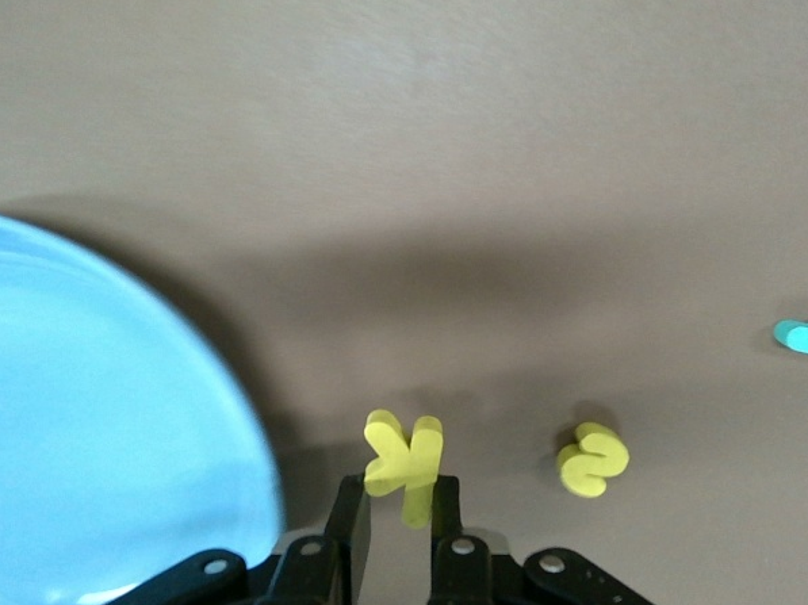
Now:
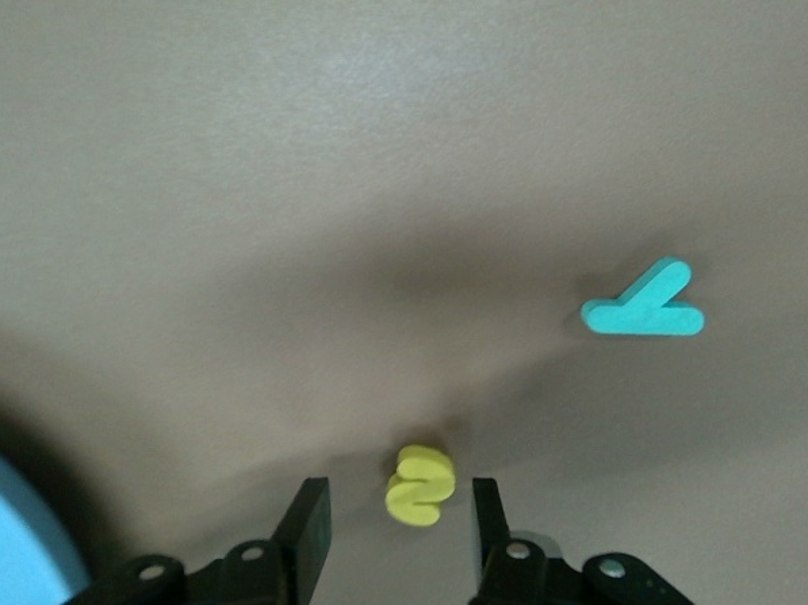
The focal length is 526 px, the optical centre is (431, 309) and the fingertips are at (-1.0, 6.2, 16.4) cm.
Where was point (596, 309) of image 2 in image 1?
[796, 329]
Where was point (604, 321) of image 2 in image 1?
[800, 340]
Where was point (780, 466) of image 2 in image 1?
out of view
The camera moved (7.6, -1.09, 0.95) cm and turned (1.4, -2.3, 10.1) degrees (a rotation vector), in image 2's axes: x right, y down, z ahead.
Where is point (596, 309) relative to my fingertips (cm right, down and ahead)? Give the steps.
Same point in image 1: (796, 329)
Lens distortion: small
Without the rotation = (796, 329) rotated by (-1.4, 2.3, -10.1) degrees = (827, 274)
Shift in x = 827 - 596 = 231 px
Pixels from centre = 827 - 431 = 396 px
Depth = (focal length * move right - pixels from centre * move ahead) / shift = (526 * 7.6 - 396 * 0.95) / 231 = (3997.6 - 376.2) / 231 = 3621.4 / 231 = 15.7 cm
Right of the camera = (x - centre x) * depth / focal length = (596 - 431) * 15.7 / 526 = 4.9 cm
Down from the camera = (y - centre y) * depth / focal length = (309 - 309) * 15.7 / 526 = 0.0 cm
Offset = (right, down, depth) - fingertips = (4.9, 0.0, 15.7) - (-1.0, 6.2, 16.4) = (5.9, -6.2, -0.7) cm
Would the fingertips close on that exact spot? no
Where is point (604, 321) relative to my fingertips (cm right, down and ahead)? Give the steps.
Same point in image 1: (800, 340)
Lens distortion: small
Without the rotation = (800, 340) rotated by (-1.4, 2.3, -10.1) degrees = (833, 285)
Shift in x = 833 - 604 = 229 px
Pixels from centre = 833 - 431 = 402 px
Depth = (focal length * move right - pixels from centre * move ahead) / shift = (526 * 7.6 - 402 * 0.95) / 229 = (3997.6 - 381.9) / 229 = 3615.7 / 229 = 15.8 cm
Right of the camera = (x - centre x) * depth / focal length = (604 - 431) * 15.8 / 526 = 5.2 cm
Down from the camera = (y - centre y) * depth / focal length = (321 - 309) * 15.8 / 526 = 0.4 cm
Offset = (right, down, depth) - fingertips = (5.2, 0.4, 15.8) - (-1.0, 6.2, 16.4) = (6.2, -5.8, -0.6) cm
Would the fingertips close on that exact spot? no
